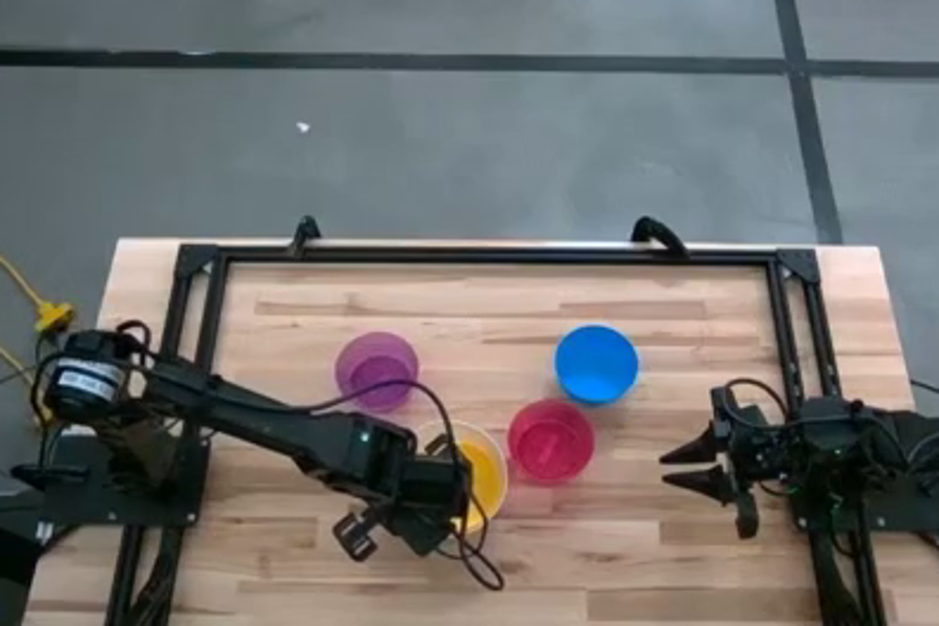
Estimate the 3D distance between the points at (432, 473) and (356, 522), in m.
0.178
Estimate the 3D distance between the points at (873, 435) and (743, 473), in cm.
14.9
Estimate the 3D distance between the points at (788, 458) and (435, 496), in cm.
40.9
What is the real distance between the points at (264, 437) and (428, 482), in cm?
17.3
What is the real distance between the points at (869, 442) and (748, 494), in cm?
14.5
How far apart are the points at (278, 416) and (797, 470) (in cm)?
58.7
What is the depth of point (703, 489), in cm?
91.1
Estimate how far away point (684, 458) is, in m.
0.936
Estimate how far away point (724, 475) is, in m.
0.886
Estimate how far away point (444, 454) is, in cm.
90.7
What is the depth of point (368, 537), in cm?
89.1
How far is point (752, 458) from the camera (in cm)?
83.1
